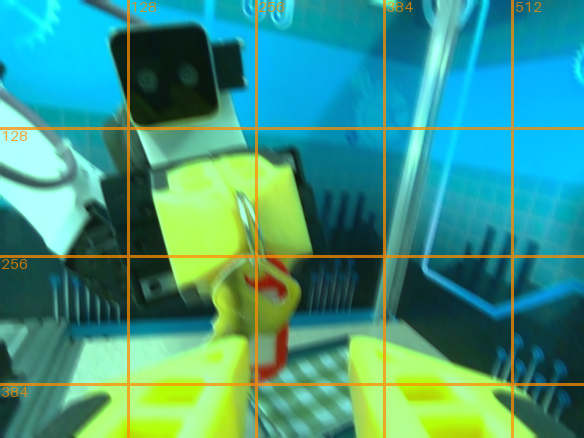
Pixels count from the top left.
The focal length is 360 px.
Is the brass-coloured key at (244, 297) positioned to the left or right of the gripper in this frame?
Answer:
Left
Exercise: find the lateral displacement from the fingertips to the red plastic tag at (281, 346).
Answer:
Left 6 mm
